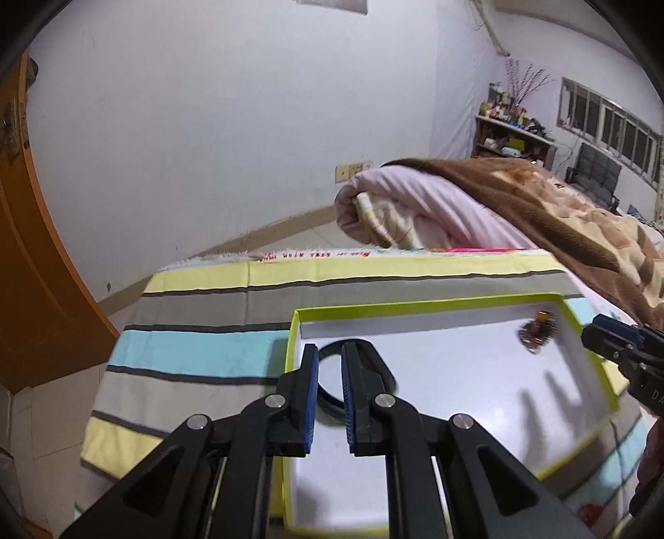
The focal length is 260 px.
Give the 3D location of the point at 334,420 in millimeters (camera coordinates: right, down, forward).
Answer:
(5, 89, 152)

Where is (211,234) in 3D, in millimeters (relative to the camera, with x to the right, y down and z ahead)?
(-522, -224, 1047)

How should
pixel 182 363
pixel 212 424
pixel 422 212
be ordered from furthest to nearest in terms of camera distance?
pixel 422 212, pixel 182 363, pixel 212 424

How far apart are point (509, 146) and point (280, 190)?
202.4 centimetres

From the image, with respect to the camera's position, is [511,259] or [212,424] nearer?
[212,424]

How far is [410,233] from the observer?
0.483 m

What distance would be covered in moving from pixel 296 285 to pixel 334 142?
111.3 centimetres

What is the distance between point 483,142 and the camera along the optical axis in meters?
1.656

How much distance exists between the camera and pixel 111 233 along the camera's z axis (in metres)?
0.750

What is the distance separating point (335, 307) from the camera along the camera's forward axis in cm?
18.7

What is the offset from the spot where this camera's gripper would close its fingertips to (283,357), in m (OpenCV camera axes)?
(-0.034, 0.021, 0.059)

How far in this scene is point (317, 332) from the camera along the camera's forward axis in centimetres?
19.4

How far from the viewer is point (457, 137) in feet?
5.167

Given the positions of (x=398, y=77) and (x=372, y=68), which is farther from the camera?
(x=398, y=77)

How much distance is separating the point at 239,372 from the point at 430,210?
17.45 inches

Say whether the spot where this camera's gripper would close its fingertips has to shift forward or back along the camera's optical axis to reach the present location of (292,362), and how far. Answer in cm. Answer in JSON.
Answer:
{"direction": "forward", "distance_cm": 3.3}

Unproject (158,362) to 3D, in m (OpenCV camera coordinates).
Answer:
(-0.147, 0.067, 0.178)

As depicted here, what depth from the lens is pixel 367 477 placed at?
0.121m

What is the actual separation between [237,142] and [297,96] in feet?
1.087

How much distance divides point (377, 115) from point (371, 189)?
93.9 cm

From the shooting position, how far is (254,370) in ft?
0.593

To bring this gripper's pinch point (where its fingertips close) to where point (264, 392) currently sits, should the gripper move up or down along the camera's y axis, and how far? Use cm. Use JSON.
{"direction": "down", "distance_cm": 4.2}

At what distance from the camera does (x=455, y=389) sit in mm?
162

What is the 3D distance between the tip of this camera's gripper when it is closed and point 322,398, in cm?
4.7

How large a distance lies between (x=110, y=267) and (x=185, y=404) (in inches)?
42.57

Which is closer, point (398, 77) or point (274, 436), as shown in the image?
point (274, 436)

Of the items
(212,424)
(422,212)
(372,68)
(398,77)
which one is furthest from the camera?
(398,77)
